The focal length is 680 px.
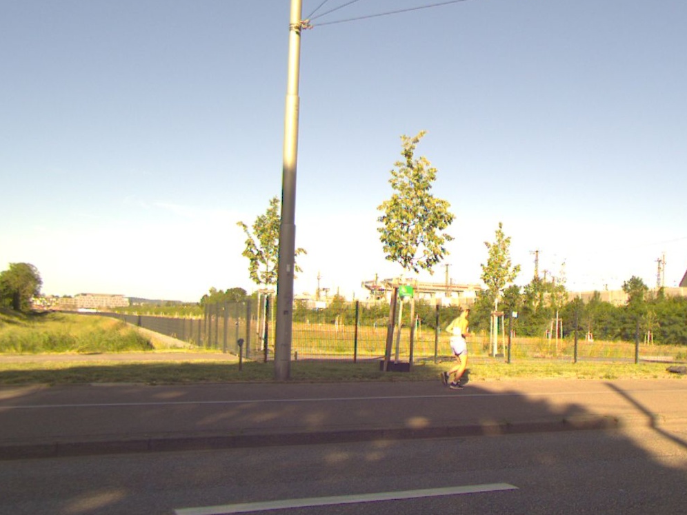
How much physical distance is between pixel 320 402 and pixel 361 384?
2185 mm

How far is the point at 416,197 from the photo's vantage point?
1626 cm

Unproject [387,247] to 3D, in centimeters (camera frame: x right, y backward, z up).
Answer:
(105, -1590, 24)

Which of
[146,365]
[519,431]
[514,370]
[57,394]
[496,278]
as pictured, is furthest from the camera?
[496,278]

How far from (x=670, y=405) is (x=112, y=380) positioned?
30.0 feet

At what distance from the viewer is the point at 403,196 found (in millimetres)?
15879

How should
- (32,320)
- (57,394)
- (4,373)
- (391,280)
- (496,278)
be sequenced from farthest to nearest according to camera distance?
(496,278), (32,320), (391,280), (4,373), (57,394)

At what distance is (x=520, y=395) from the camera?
11.3 meters

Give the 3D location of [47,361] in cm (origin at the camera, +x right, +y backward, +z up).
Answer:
(-530, -1234, -180)

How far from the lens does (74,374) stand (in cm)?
1145

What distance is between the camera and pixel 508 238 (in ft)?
105

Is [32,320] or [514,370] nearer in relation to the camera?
[514,370]

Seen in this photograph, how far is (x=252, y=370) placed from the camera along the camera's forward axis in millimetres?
12917

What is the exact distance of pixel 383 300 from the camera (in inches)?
750

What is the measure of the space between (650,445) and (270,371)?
7275 mm

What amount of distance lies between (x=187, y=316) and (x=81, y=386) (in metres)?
20.9

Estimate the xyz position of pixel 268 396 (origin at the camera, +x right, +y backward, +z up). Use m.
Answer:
(-1.11, -10.04, -1.99)

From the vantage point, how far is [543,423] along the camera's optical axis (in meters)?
9.57

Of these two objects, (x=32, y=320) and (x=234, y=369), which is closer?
(x=234, y=369)

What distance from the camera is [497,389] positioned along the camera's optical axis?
11.8 m

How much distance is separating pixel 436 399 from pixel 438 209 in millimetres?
6710

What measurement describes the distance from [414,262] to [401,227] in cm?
100

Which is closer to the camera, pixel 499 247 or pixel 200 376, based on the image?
pixel 200 376
